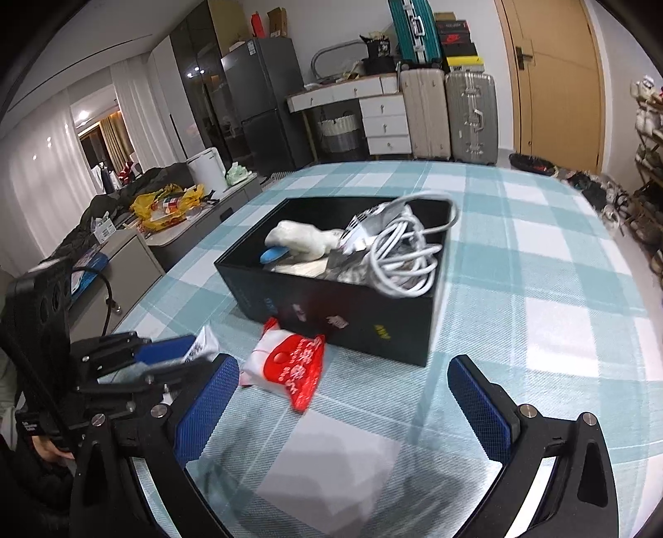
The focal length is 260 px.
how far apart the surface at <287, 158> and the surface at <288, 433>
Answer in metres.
2.409 m or so.
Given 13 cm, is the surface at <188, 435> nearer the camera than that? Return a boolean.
true
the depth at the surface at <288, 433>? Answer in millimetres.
About 154 mm from the camera.
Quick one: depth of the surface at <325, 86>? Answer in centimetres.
The surface at <325, 86> sits about 150.8 cm away.
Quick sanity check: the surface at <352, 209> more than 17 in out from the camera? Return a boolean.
false
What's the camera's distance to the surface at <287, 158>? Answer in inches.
It's 83.6 in away.
